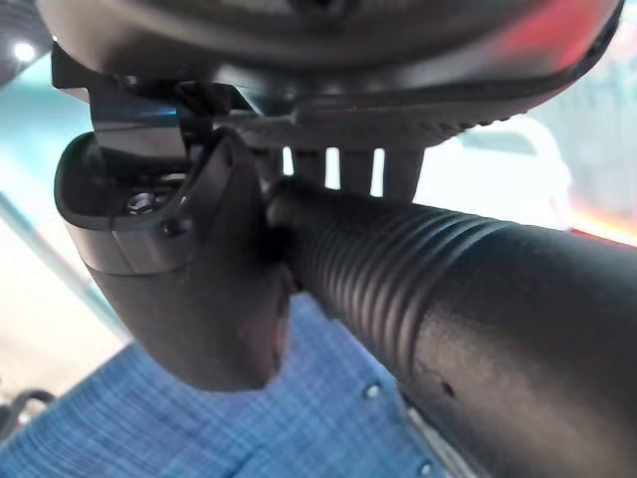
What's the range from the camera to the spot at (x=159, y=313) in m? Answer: 0.062
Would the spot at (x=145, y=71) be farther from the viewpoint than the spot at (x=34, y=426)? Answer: no
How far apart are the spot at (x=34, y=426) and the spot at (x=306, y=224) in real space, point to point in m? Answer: 0.125
